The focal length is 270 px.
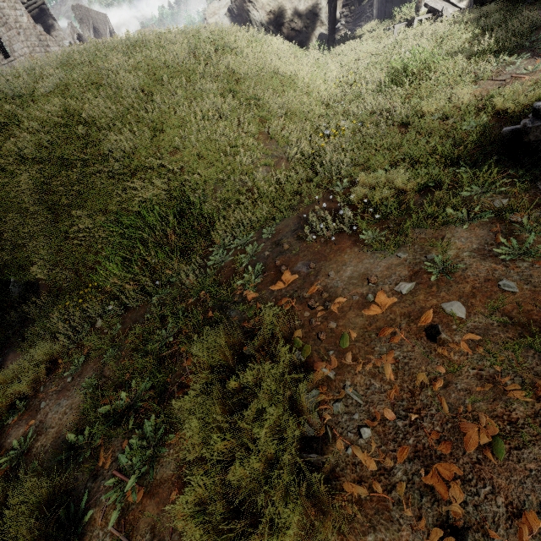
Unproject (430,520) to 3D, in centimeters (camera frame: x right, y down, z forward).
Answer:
(62, 97, 105)

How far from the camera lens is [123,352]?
2516 millimetres

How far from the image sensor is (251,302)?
229 cm

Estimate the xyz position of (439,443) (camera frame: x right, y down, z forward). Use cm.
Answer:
(75, 76, 119)

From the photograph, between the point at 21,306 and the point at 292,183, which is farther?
the point at 21,306

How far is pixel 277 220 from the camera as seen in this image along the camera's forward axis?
3.07 metres

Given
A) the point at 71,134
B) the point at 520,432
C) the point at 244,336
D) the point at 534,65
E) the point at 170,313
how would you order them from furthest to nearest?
the point at 71,134
the point at 534,65
the point at 170,313
the point at 244,336
the point at 520,432

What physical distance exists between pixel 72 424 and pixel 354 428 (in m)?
2.26

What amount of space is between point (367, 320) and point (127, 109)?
175 inches

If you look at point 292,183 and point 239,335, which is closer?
point 239,335

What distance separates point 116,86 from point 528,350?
5.80 m

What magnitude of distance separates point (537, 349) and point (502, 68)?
433cm

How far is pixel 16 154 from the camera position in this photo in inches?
170

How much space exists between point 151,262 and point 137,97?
9.05 feet

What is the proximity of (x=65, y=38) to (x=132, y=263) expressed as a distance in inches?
1530

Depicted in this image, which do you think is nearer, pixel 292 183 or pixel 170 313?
pixel 170 313

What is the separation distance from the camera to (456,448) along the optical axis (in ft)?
3.81

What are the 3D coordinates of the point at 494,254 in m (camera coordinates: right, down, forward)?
(1.42, -0.10, 1.71)

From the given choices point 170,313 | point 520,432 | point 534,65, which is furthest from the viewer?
point 534,65

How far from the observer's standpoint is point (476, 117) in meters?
2.83

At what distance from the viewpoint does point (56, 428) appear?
2.26 m

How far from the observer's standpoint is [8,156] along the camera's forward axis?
4.43 m

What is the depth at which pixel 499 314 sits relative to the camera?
1.46m
